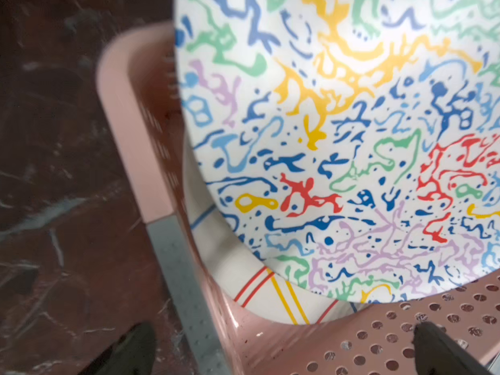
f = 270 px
The three-part move needed to put the fingertips on the squiggle-patterned plate @ (424, 92) is 61 millimetres to the right, 67 millimetres up and 57 millimetres forward.
